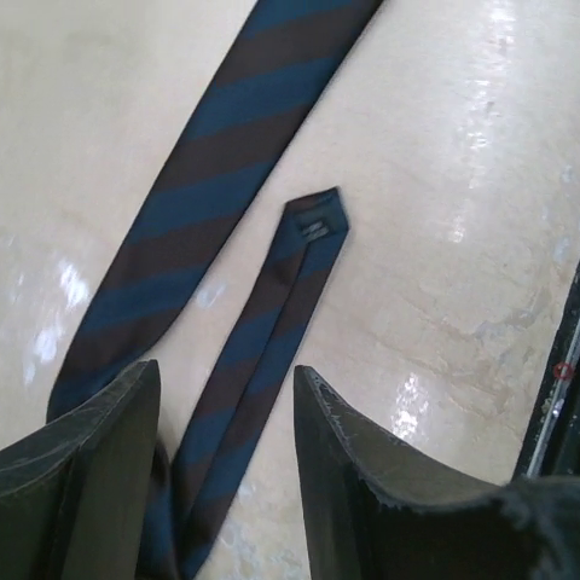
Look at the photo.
<question>sideways move needed to align with the striped necktie? Tell me briefly.</question>
<answer>Just about 30 millimeters to the right.</answer>
<question>I'd like the distance from the camera to the striped necktie. Tell me briefly.</question>
<answer>Depth: 252 millimeters.</answer>
